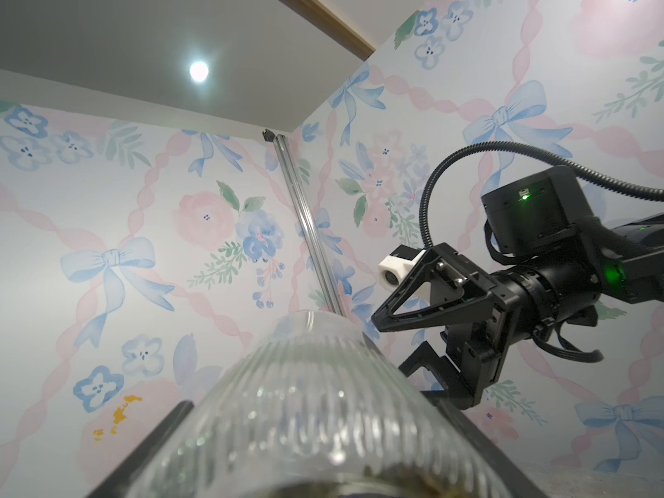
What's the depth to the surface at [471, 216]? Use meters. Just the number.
0.627
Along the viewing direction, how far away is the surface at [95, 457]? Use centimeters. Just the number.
40.5
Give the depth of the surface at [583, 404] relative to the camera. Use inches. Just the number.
21.9
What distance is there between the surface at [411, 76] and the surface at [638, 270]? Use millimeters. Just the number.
589
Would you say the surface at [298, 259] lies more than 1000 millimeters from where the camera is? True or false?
False
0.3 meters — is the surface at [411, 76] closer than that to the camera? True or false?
False
